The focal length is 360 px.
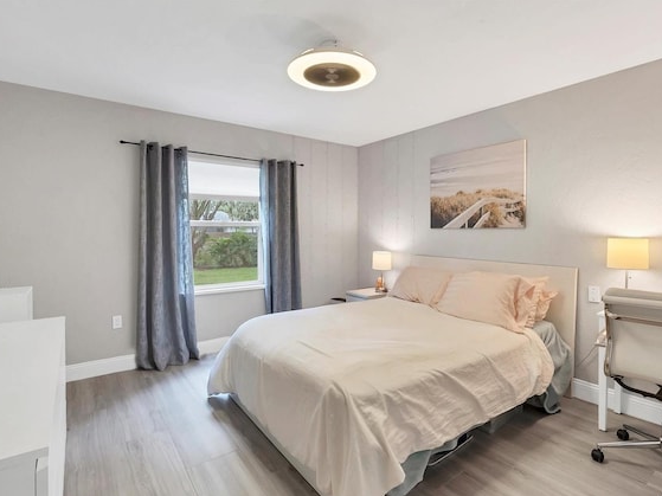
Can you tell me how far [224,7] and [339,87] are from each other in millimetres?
768

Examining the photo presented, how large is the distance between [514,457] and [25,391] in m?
2.32

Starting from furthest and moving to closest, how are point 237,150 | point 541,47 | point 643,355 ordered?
point 237,150 > point 541,47 > point 643,355

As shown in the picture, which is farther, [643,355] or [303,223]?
[303,223]

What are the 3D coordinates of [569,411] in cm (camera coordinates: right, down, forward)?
(174, 119, 258)

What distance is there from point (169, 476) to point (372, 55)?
2731mm

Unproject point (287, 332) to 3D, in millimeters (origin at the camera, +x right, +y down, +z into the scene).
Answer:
(-293, 567, 2453)

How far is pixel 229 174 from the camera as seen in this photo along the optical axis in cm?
406

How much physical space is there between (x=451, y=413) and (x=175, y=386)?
2284 millimetres

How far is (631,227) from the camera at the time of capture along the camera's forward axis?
2.49 m

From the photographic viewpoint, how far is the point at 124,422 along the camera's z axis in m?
2.50

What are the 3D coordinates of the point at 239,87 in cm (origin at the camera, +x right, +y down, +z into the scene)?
(-72, -127, 290)

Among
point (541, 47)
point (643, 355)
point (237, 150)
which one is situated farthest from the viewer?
point (237, 150)

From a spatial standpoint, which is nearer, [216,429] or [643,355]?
[643,355]

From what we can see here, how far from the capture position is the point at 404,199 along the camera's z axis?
13.9ft

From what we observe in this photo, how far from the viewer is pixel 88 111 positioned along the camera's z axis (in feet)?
10.5

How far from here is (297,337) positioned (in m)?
2.31

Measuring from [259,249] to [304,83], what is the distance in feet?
7.75

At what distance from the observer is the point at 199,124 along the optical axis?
3741 mm

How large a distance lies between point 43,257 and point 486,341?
11.5ft

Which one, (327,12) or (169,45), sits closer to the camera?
(327,12)

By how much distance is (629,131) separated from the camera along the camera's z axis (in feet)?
8.17

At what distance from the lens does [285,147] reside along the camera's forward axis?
4308 mm
